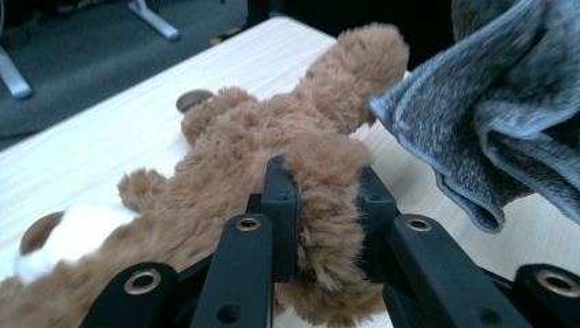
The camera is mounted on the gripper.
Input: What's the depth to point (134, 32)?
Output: Along the camera's viewing axis, point (134, 32) is 5.5ft out.
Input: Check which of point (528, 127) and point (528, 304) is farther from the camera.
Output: Given point (528, 127) and point (528, 304), the farther one from the lens is point (528, 127).
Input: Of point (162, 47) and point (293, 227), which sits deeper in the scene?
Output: Between point (162, 47) and point (293, 227), the more distant from the lens is point (162, 47).
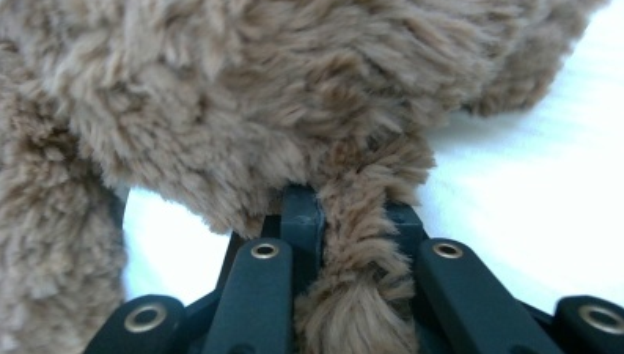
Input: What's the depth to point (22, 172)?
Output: Along the camera's viewing axis, point (22, 172) is 0.3ft out.
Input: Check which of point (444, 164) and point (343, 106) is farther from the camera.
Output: Given point (444, 164) and point (343, 106), the farther one from the lens is point (444, 164).
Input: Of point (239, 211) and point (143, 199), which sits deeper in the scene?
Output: Between point (239, 211) and point (143, 199), the more distant from the lens is point (143, 199).
